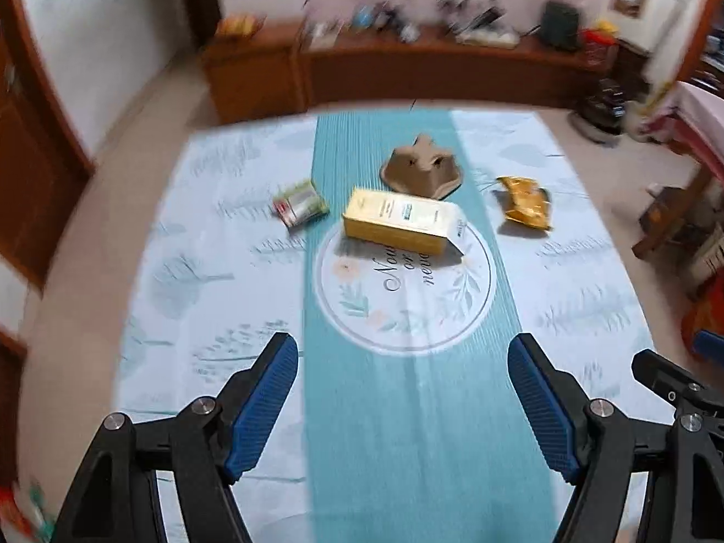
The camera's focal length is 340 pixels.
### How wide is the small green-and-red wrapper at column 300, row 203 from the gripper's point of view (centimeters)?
6.1 centimeters or so.

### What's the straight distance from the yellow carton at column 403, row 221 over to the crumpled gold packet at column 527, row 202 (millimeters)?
171 millimeters

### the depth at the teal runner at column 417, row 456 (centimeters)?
Looks like 27.6 centimeters.

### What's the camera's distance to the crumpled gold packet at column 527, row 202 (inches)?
About 16.5 inches.

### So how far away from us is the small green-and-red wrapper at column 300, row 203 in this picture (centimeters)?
Approximately 41.9 centimeters.

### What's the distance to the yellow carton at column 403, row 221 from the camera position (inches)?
I'd estimate 14.9 inches.

